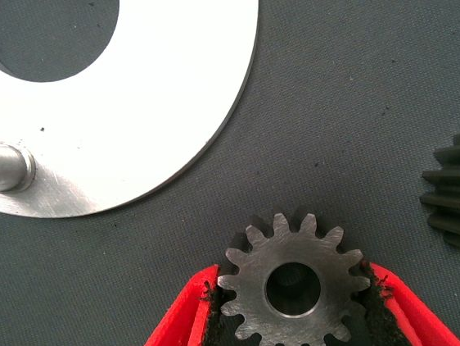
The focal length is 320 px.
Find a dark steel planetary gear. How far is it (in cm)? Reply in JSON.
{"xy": [294, 284], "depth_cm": 9.7}
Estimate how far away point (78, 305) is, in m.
0.109
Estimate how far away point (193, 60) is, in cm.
9.7
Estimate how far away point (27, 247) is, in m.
0.107
